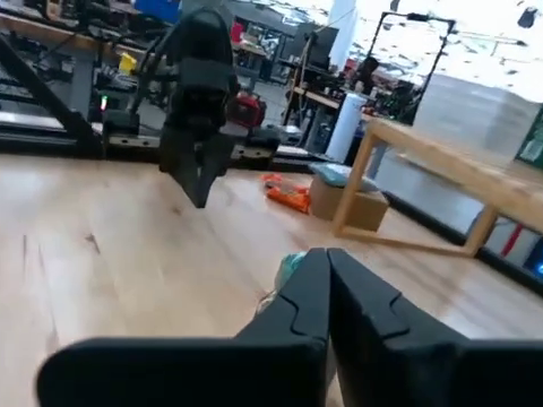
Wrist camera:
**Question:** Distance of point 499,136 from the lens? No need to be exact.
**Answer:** 47 inches or so.

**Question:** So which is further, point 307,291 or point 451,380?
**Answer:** Looks like point 307,291.

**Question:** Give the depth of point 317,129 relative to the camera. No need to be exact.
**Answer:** Point 317,129 sits about 139 inches away.

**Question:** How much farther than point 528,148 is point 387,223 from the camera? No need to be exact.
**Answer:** Point 387,223 sits 8 inches further back.

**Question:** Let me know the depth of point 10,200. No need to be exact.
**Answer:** Close to 15 inches.

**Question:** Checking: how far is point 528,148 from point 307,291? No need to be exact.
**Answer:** The distance is about 18 inches.

